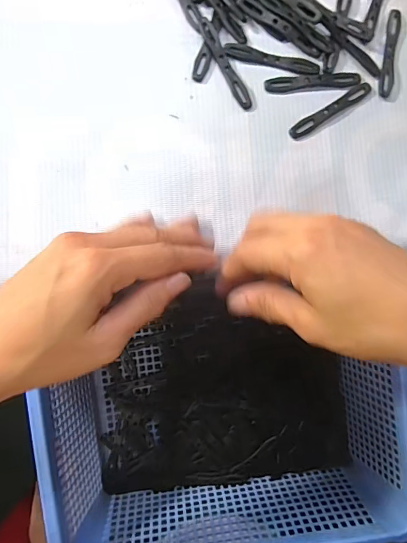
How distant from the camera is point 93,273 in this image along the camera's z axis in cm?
19.8

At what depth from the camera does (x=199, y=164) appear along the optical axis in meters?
0.283

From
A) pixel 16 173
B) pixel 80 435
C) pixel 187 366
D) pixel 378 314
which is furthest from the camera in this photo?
pixel 187 366

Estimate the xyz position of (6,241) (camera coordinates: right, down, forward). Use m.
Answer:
(-0.128, -0.019, 0.268)

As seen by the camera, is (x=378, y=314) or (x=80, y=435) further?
(x=80, y=435)

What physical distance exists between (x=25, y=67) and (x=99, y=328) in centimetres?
19.2

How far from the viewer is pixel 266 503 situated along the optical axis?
0.385 m

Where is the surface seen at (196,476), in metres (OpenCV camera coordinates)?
(-0.007, 0.205, 0.416)

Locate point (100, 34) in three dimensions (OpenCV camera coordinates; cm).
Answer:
(-7.2, -16.5, 28.9)

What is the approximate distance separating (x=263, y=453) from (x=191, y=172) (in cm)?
28.9

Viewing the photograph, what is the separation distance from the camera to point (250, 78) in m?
0.290

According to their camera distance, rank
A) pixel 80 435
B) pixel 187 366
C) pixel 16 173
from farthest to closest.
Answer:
pixel 187 366 > pixel 80 435 > pixel 16 173

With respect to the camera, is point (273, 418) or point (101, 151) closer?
point (101, 151)

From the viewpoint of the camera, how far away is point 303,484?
1.324 ft

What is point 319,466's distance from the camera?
16.58 inches

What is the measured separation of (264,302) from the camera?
0.762 ft

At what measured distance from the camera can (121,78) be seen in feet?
0.938

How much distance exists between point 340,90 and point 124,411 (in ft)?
1.129

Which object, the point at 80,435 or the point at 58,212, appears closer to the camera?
the point at 58,212

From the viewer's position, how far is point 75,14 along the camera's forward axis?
289mm

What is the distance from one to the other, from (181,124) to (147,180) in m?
0.046

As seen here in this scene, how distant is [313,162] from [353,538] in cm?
30.7

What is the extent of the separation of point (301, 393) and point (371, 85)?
28.2cm
